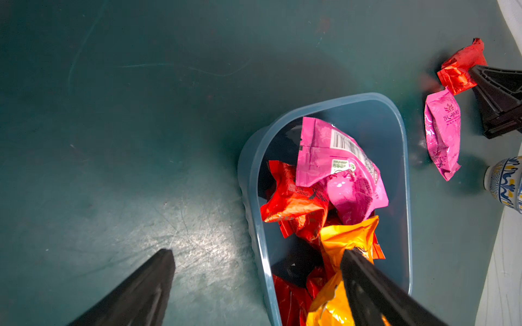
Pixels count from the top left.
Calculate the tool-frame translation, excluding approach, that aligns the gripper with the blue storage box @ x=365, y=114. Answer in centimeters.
You'd move 10.2 centimeters to the right and 4.5 centimeters up.
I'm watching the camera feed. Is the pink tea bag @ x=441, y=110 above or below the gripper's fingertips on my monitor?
In the picture, the pink tea bag @ x=441, y=110 is above the gripper's fingertips.
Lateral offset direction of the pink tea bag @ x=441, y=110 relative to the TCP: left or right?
I'd say right.
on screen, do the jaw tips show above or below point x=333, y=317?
In the image, the jaw tips are above point x=333, y=317.
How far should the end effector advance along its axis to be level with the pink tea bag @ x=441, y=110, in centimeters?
21.2 centimeters in the pointing direction.
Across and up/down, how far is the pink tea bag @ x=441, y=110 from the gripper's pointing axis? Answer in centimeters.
In the gripper's frame, pointing the fingers straight at the pink tea bag @ x=441, y=110 calls for a shift of 27.4 centimeters to the right and 2.6 centimeters up.
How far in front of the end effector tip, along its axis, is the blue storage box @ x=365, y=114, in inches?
Something like 4.4 inches.
